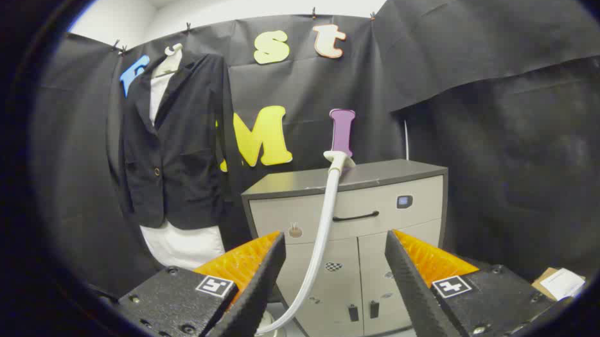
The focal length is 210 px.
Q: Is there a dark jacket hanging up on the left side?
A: Yes, a dark jacket is hanging on the left.
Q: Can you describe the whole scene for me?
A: A two-jaw gripper with orange fingers faces a pale cabinet with a dark top and dark handles, with a long white curved object in front of it. Dark sheeting covers the walls, with colourful letters attached to it. A dark jacket hangs on the left with white clothing beneath it.
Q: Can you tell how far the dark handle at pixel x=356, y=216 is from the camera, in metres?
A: Approx. 0.468 metres.
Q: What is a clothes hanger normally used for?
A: Hanging up clothes
